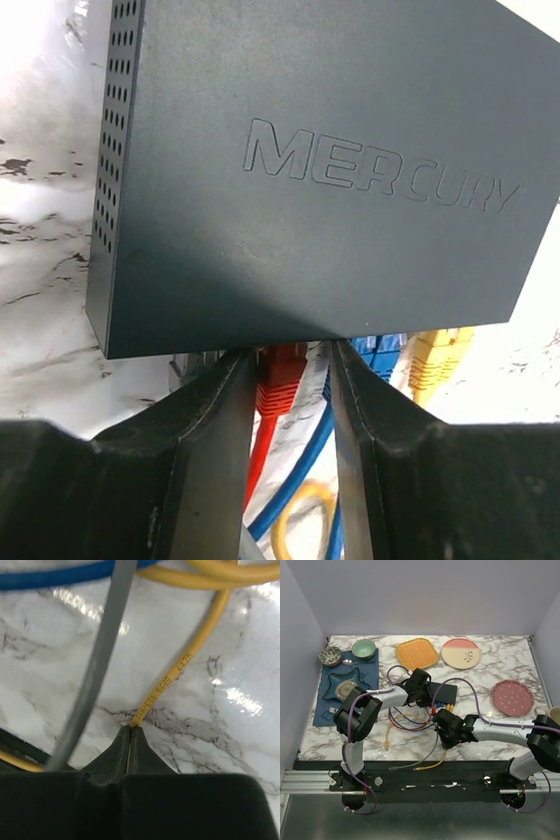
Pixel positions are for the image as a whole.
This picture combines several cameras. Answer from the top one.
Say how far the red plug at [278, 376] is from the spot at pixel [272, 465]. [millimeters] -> 62 mm.
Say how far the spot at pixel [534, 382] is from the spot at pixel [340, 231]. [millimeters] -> 236 mm.
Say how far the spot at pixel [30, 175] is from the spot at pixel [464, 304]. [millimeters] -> 133 mm.
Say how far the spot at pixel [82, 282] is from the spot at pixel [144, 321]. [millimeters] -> 26 mm.
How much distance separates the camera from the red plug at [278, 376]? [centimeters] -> 14.2 cm.
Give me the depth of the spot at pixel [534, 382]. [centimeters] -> 28.3 cm.
